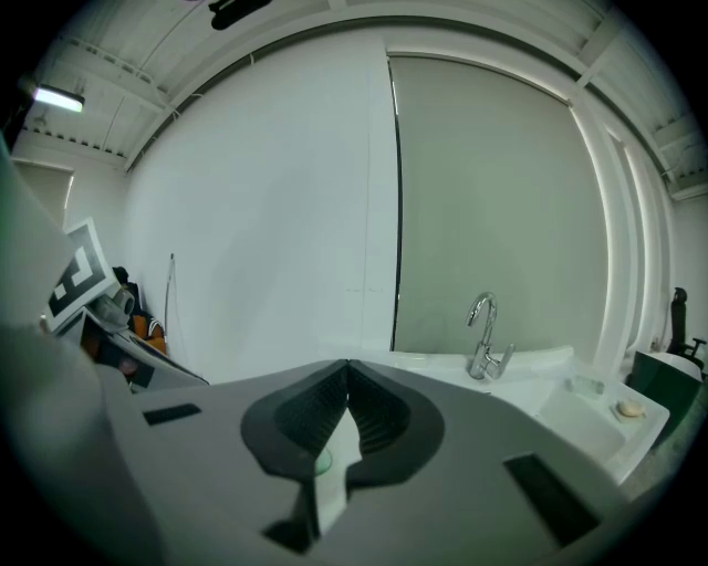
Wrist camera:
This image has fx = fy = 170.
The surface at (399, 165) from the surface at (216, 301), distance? 100.7cm.
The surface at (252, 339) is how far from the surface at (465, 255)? 92.3cm.
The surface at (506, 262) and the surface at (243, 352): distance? 118.2cm.
